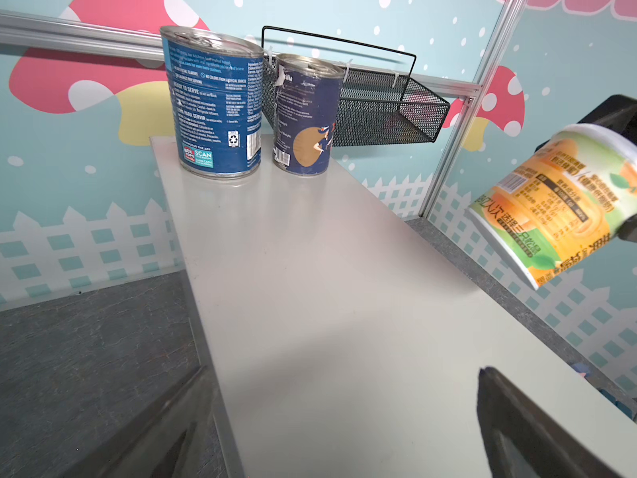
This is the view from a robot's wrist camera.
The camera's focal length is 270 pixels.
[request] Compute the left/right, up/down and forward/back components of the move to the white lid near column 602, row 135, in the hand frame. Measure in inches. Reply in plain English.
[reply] I'd say 6.4 inches right, 2.5 inches up and 4.3 inches forward.
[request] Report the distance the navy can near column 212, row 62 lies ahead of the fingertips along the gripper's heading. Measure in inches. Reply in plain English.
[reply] Around 7.6 inches forward.
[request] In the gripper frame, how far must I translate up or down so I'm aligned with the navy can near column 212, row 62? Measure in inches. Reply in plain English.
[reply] It's 4.1 inches up.
